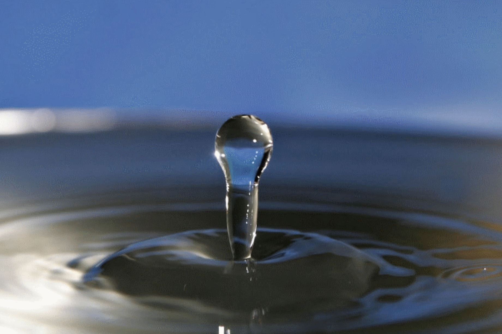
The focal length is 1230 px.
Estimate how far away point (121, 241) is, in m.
0.13
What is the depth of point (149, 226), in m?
0.14
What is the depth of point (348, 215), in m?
0.14
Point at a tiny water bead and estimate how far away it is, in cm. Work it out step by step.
Location: (242, 176)
Opposite edges: (239, 259), (244, 114)
Apparent span = √((244 − 239)² + (259 − 114)²) = 145 px
True span ≈ 1.4 cm
Depth = focal length × true span / apparent span = 1230 × 1.4 / 145 = 11.9 cm
